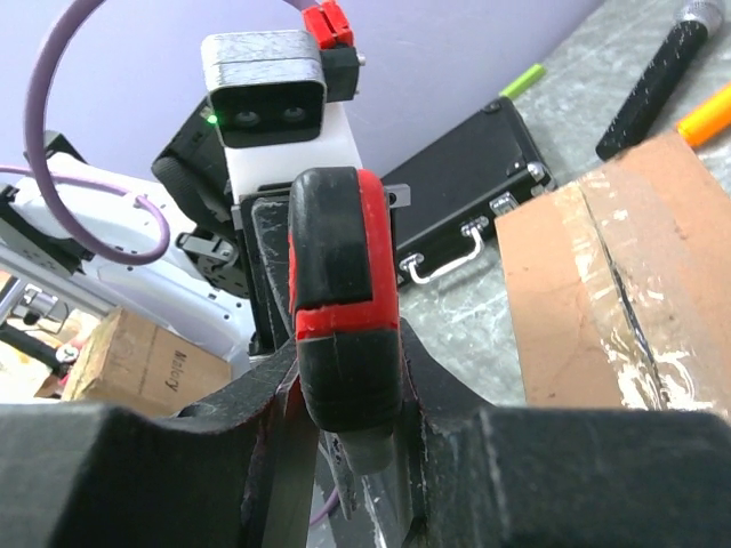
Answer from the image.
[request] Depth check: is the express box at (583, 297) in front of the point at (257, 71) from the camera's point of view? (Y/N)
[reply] N.
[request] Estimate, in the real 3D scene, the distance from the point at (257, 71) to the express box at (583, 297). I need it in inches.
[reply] 10.6 inches.
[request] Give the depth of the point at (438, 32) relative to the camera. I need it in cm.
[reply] 71.3 centimetres.
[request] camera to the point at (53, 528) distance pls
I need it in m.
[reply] 0.030 metres.
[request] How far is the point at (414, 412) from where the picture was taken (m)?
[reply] 0.079 metres.
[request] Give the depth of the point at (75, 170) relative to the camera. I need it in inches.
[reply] 15.0 inches.
